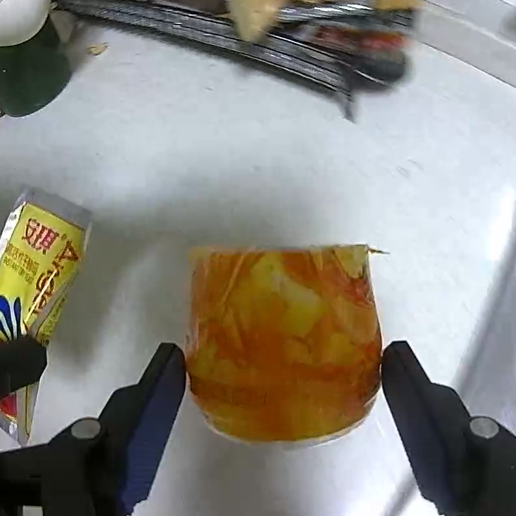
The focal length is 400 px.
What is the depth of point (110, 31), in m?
0.338
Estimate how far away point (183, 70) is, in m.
0.301
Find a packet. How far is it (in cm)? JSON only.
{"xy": [37, 284], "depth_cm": 11.7}
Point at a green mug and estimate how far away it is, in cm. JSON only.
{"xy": [21, 75], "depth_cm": 25.3}
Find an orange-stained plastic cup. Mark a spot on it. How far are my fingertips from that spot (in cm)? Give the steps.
Where the fingertips would meet: at (287, 354), depth ≈ 12.9 cm
Orange-stained plastic cup: at (282, 343), depth ≈ 8.4 cm
Forward = object depth - fingertip depth = 8.4 - 12.9 = -4.5 cm
Right of the fingertips ≈ -0.2 cm
Down from the fingertips ≈ -1.5 cm
Distance = √(forward² + right² + down²) = √((-4.5)² + (-0.2)² + (-1.5)²) = 4.7 cm
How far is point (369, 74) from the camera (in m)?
0.250
